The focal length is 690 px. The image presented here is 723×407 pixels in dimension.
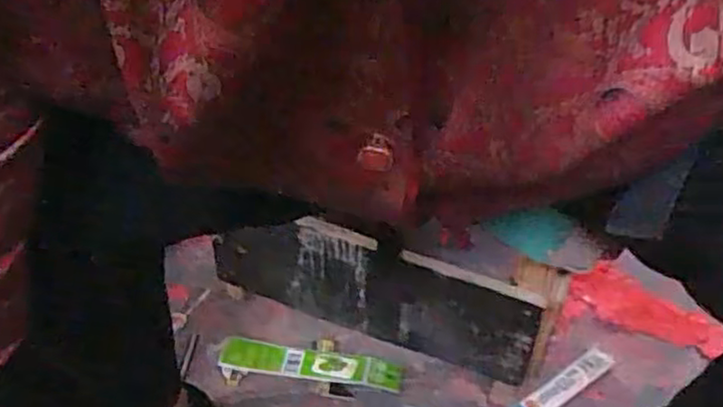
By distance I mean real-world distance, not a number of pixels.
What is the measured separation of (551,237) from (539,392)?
23.1 cm

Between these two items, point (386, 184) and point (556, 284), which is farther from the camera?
point (556, 284)

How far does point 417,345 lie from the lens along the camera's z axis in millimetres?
622

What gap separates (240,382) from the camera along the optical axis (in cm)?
64.8

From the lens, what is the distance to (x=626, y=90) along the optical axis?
200 mm

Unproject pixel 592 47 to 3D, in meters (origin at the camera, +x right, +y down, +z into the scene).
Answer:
(0.062, -0.042, 0.193)

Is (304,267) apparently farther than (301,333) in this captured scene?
No

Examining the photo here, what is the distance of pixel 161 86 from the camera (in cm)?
18.6

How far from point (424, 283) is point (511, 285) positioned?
71 millimetres

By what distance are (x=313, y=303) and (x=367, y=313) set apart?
0.06m

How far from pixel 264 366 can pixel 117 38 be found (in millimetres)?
532

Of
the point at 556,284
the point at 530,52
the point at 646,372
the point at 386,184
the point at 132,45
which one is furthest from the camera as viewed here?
the point at 646,372

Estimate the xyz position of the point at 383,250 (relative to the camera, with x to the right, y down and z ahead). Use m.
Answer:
(0.018, 0.039, 0.562)

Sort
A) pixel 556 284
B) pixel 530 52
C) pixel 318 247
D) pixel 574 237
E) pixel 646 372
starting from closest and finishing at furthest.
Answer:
pixel 530 52 < pixel 574 237 < pixel 556 284 < pixel 318 247 < pixel 646 372

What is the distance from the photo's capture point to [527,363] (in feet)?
1.90

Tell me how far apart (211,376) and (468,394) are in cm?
24.3

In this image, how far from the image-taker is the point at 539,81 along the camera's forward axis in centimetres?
20.1

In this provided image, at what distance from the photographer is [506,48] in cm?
19.5

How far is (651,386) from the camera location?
2.195 feet

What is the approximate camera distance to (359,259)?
582 millimetres

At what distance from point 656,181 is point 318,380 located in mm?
421

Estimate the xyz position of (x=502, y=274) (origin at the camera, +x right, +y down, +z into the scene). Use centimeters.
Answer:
(10.7, 5.4, 53.1)

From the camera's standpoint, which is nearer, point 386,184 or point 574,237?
point 386,184
